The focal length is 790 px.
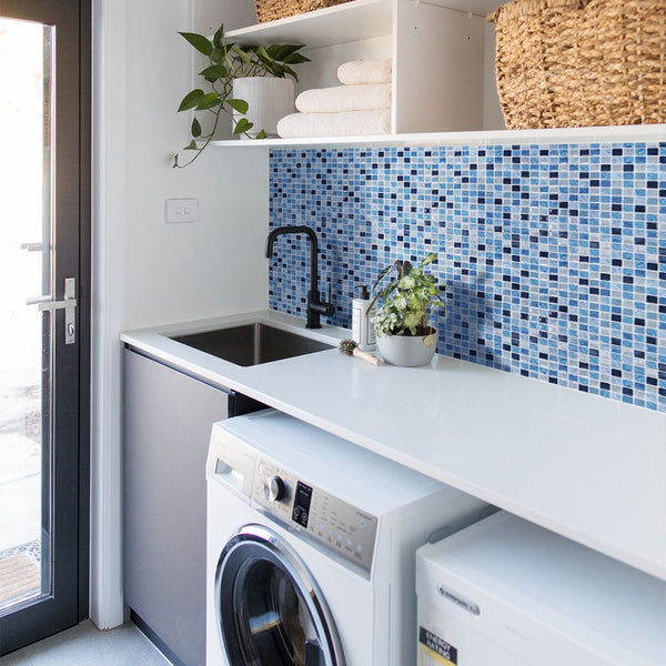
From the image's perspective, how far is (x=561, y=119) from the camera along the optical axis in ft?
5.16

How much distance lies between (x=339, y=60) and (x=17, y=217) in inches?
43.0

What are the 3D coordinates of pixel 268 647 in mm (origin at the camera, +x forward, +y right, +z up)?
(1923, -158, -764)

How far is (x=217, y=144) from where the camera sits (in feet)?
8.41

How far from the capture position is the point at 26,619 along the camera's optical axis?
8.08 feet

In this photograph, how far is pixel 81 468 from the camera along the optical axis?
8.30 feet

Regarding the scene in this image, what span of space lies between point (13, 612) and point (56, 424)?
0.59 m

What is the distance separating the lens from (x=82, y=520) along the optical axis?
8.39 feet

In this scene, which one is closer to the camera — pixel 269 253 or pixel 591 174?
pixel 591 174

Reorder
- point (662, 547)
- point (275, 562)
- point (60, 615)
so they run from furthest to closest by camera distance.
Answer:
point (60, 615) > point (275, 562) > point (662, 547)

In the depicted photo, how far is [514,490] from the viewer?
4.50ft

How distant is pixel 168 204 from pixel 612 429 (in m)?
1.56

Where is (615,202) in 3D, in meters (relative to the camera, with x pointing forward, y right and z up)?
(1.81, 0.65, 0.30)

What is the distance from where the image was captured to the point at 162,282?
260 centimetres

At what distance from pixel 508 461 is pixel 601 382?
521 mm

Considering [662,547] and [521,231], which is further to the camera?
[521,231]

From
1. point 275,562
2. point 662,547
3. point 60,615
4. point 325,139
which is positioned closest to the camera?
point 662,547

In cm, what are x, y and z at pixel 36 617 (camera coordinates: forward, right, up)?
(248, -93, -89)

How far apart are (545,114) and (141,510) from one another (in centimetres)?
167

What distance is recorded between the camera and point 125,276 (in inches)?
98.3

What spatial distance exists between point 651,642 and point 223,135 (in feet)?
6.68

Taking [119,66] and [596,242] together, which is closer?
[596,242]

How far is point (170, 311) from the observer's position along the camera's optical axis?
2631 mm
